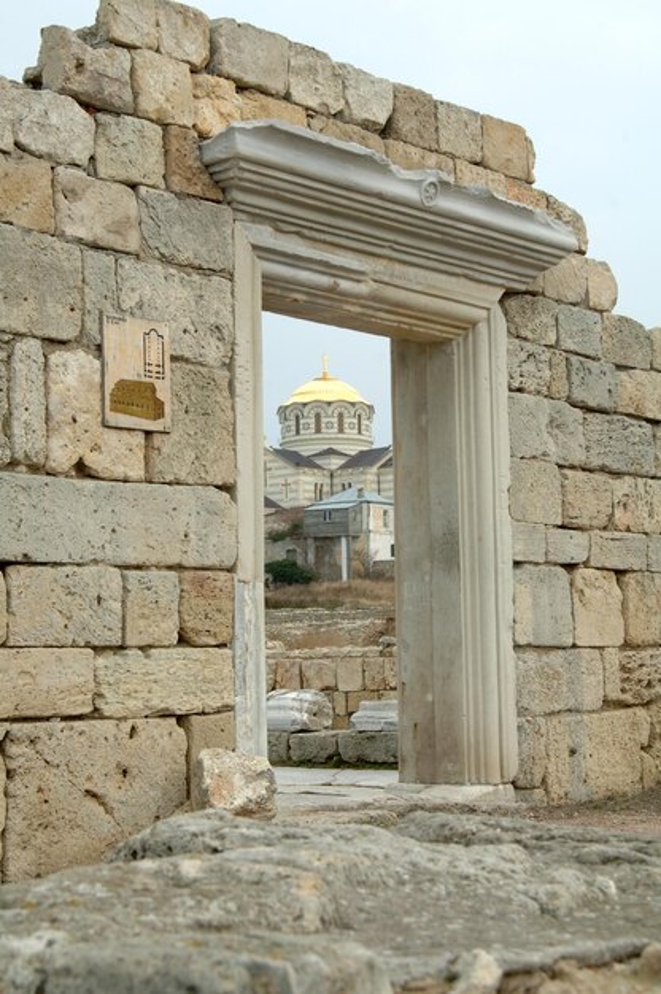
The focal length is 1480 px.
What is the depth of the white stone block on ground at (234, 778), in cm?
615.6
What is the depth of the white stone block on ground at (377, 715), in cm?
1102.3
